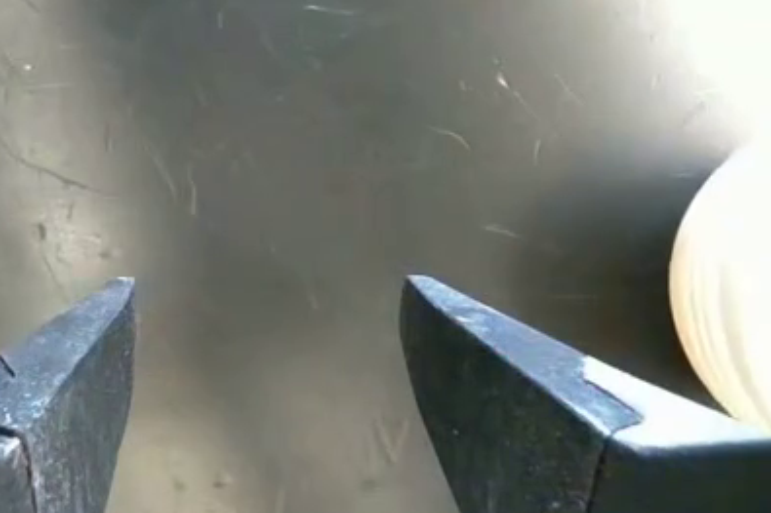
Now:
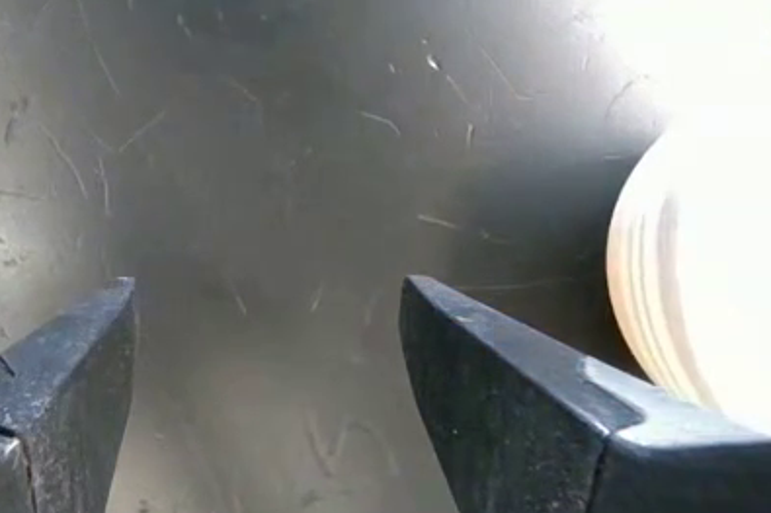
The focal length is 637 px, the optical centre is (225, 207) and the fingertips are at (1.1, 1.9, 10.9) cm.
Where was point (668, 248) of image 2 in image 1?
[730, 265]
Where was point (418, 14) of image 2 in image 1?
[489, 34]
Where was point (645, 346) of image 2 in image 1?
[704, 358]
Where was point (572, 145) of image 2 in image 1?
[642, 162]
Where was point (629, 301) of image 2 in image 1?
[690, 314]
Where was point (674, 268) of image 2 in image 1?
[735, 284]
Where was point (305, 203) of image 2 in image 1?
[374, 211]
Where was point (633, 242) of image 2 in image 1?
[696, 257]
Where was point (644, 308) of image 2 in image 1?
[704, 322]
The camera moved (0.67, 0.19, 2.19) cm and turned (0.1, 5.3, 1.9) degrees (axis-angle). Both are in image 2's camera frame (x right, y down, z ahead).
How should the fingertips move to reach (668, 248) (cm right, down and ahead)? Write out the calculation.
Match in image 1: (730, 265)
Lens distortion: small
With the camera's turn undone = (730, 265) rotated by (-0.1, -5.3, -1.9) degrees = (642, 248)
Shift in x = 642 − 668 = -26 px
Pixels from centre = 642 − 225 = 417 px
Depth = (focal length × move right − pixels from centre × move ahead) ÷ shift = (637 × 0.67 − 417 × 2.19) ÷ (-26) = (426.79 − 913.23) ÷ (-26) = -486.44 ÷ (-26) = 18.7 cm
Right of the camera ≈ 13.2 cm
Down from the camera ≈ 1.2 cm
Offset = (right, down, depth) − fingertips = (13.2, 1.2, 18.7) − (1.1, 1.9, 10.9) = (12.1, -0.7, 7.8) cm
Between the fingers? no
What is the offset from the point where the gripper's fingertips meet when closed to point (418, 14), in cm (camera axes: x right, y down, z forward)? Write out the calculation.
Match in image 1: (489, 34)
Lens distortion: small
With the camera's turn undone = (489, 34) rotated by (-0.1, -5.3, -1.9) degrees = (417, 33)
Shift in y = 33 − 14 = 19 px
Pixels from centre = 33 − 207 = -174 px
Depth = (focal length × move down − pixels from centre × move ahead) ÷ shift = (637 × 0.19 − (-174) × 2.19) ÷ 19 = (121.03 − (-381.06)) ÷ 19 = 502.09 ÷ 19 = 26.4 cm
Right of the camera = (x − centre x) × depth ÷ focal length = (418 − 225) × 26.4 ÷ 637 = 8.0 cm
Down from the camera = (y − centre y) × depth ÷ focal length = (14 − 207) × 26.4 ÷ 637 = -8.0 cm
Offset = (right, down, depth) − fingertips = (8.0, -8.0, 26.4) − (1.1, 1.9, 10.9) = (6.9, -9.9, 15.5) cm
Between the fingers? no
